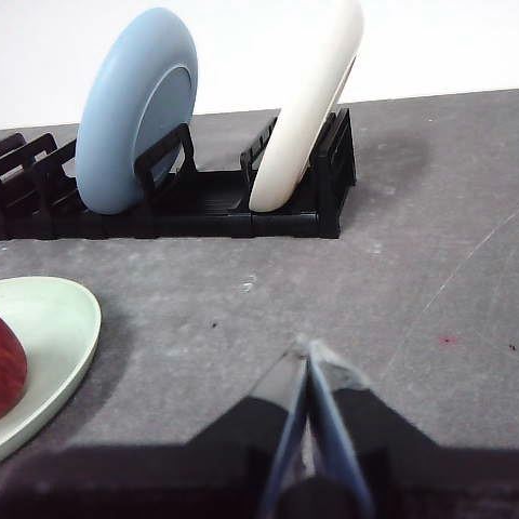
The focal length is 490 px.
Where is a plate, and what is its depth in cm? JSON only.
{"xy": [143, 92], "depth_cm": 38.9}
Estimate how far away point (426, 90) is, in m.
0.73
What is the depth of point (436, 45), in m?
0.69
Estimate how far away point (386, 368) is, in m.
0.29
